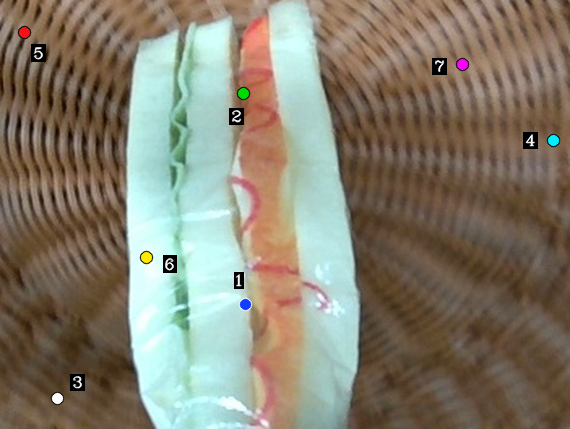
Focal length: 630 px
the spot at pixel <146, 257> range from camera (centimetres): 13.5
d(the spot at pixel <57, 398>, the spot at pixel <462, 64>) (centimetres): 18.7
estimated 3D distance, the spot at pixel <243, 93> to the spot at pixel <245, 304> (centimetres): 5.7
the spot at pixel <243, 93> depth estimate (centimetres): 15.6
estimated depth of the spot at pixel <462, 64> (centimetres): 20.8
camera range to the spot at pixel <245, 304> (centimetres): 12.4
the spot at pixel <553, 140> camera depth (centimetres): 21.4
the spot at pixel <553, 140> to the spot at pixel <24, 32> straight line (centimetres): 18.2
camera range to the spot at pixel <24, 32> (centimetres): 21.1
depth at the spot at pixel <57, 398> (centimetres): 23.3
